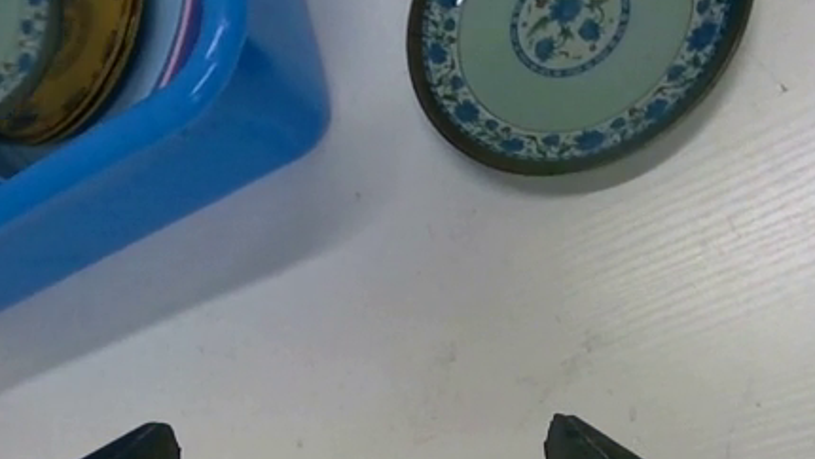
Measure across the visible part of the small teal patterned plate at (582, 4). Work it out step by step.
Actual size ≈ 14.9 cm
Edge pixels: (410, 25), (745, 25)
Size in pixels = 745 - 410 = 335 px
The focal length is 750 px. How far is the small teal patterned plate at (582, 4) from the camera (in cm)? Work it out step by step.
Depth = focal length × actual size / size in pixels = 750 × 14.9 / 335 = 33.4 cm
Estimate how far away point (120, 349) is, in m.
0.444
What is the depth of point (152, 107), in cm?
27.8
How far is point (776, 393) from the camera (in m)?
0.288
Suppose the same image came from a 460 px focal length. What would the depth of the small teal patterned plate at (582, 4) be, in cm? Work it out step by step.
Depth = focal length × actual size / size in pixels = 460 × 14.9 / 335 = 20.5 cm
